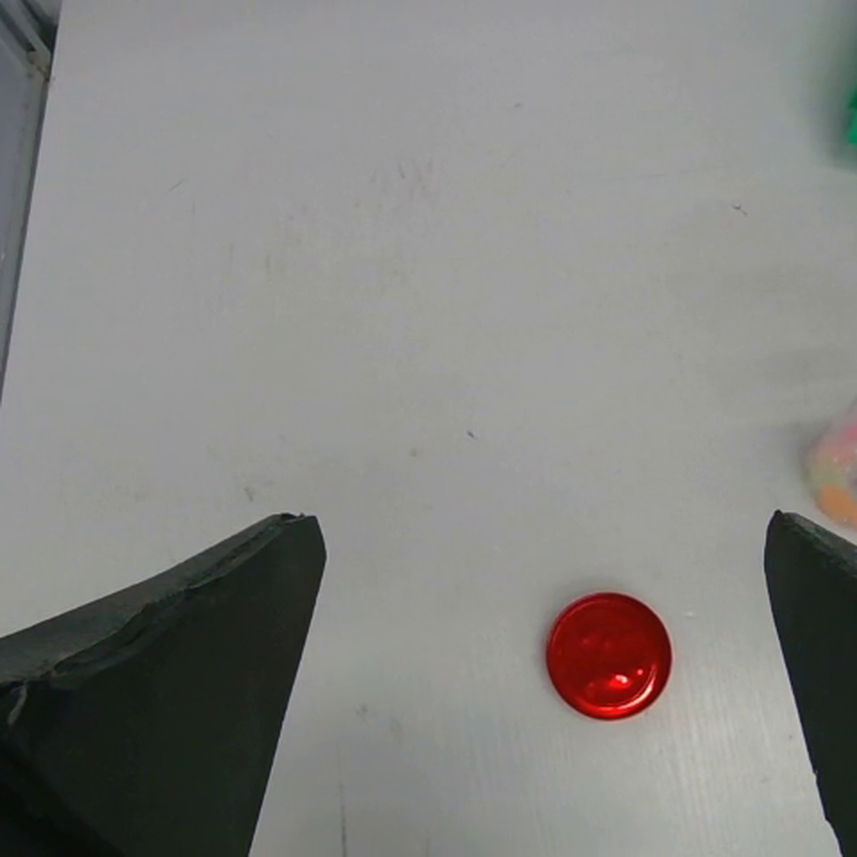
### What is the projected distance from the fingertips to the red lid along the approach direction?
It's 0.090 meters.

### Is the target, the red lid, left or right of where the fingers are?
I'm going with right.

